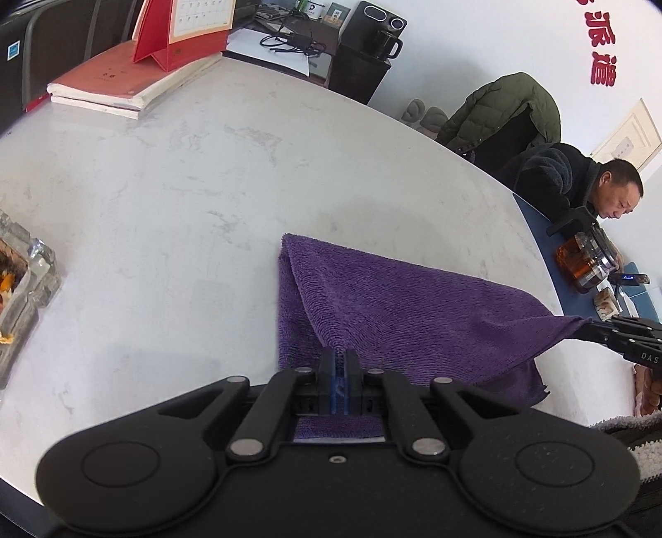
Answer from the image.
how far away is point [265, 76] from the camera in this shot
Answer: 454 mm
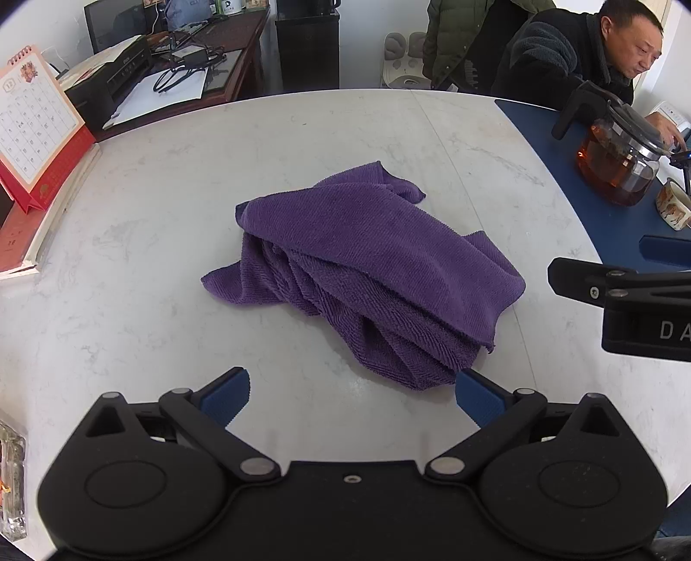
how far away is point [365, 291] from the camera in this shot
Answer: 205 mm
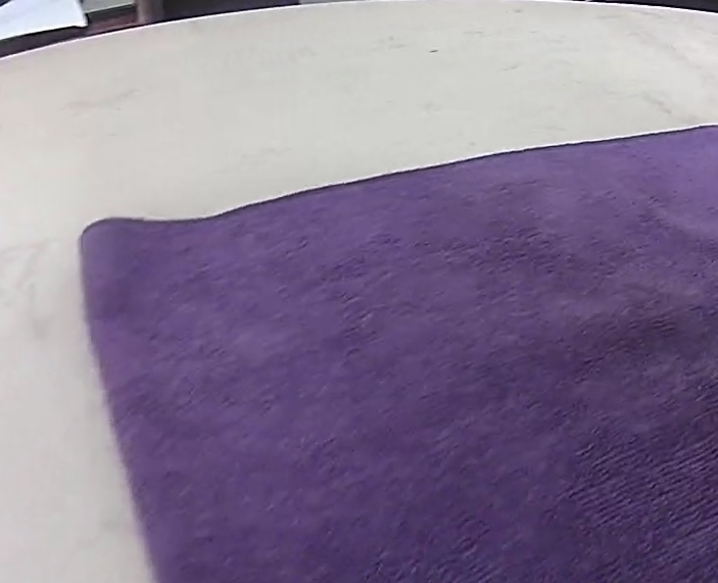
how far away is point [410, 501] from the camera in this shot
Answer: 186 mm
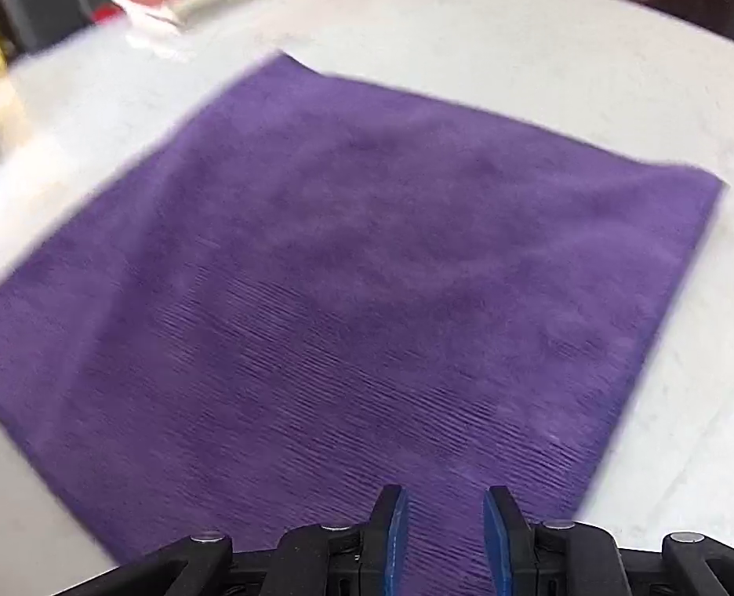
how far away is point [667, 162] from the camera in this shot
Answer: 302 mm
